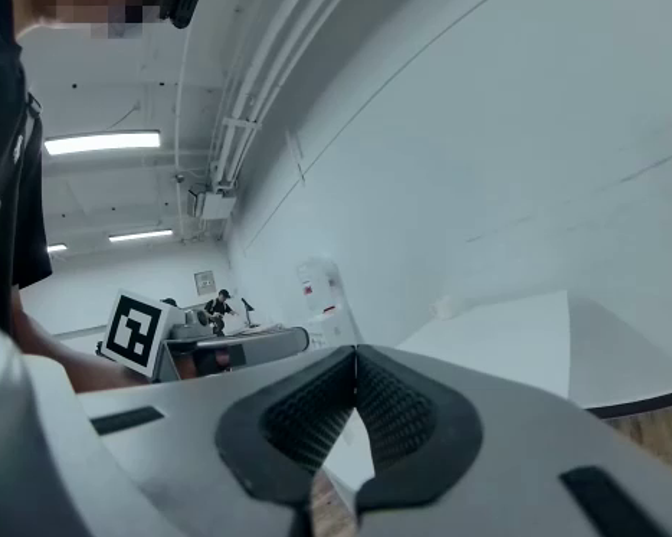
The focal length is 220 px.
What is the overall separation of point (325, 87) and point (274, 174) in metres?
1.168

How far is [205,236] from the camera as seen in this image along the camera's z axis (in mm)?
4578

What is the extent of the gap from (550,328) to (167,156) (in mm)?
3926

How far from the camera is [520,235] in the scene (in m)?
0.715

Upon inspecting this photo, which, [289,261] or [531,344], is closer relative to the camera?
[531,344]

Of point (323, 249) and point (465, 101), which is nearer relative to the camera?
point (465, 101)

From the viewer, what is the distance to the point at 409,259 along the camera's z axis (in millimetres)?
1198

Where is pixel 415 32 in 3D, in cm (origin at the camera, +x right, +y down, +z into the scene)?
(41.9, -131.6, 73.6)

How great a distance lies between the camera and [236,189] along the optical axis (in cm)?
318.4

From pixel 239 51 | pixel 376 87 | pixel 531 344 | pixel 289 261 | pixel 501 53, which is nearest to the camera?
pixel 531 344

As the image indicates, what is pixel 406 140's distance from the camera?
1011mm

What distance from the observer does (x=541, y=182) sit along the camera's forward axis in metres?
0.588

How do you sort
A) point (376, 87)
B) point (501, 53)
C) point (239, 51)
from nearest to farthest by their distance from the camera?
1. point (501, 53)
2. point (376, 87)
3. point (239, 51)

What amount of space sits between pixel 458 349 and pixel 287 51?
6.269ft

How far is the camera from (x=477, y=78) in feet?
2.058

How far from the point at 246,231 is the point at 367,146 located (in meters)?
2.687

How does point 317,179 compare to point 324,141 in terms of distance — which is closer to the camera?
point 324,141

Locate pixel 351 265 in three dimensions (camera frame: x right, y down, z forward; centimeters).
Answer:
(11.5, -1.9, 159.0)

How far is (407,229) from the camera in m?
1.154

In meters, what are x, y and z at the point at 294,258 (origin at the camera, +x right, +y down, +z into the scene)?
(-0.434, -0.099, 2.260)

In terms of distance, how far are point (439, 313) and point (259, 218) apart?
2.592 metres

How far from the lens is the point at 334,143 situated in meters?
1.442

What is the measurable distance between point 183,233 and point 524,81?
517.2cm
